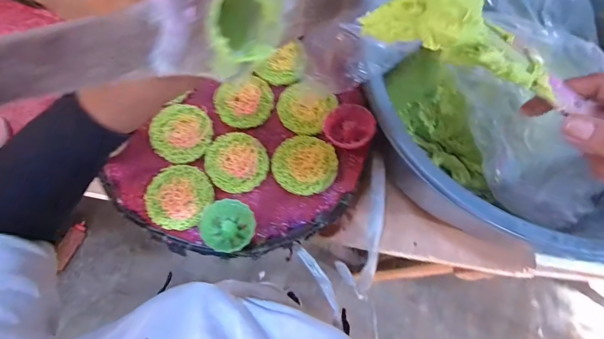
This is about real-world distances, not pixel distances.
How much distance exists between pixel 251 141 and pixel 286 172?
0.062m

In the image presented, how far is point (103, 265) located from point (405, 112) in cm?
127.1

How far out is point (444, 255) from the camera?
0.504 meters

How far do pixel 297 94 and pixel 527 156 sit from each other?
30.5 centimetres

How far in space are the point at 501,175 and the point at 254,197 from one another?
0.326 metres

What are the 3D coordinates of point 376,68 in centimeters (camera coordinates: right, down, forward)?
(7.8, -11.0, 38.8)

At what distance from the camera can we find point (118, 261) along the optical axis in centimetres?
130.0

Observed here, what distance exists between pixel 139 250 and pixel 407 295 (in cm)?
100.7

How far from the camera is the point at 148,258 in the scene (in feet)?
4.234

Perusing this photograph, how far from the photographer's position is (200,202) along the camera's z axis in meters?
0.427

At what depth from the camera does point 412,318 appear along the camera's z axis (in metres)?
1.326

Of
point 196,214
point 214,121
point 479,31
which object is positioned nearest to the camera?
point 479,31

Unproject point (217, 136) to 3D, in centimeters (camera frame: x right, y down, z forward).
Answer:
(-11.5, -4.5, 46.7)

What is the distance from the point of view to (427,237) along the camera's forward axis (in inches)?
20.21

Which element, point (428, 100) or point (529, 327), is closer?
point (428, 100)

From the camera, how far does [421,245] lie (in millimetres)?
510

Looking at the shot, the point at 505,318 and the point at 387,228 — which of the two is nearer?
the point at 387,228

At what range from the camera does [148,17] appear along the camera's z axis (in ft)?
0.496

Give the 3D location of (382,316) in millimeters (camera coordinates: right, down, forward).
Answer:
(279, 518, 1297)

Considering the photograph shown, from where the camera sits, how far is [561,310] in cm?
138.6

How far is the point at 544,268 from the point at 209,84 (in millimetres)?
831

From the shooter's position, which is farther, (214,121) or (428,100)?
(428,100)

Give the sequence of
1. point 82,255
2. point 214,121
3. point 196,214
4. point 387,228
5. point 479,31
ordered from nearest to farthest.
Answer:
point 479,31 → point 196,214 → point 214,121 → point 387,228 → point 82,255
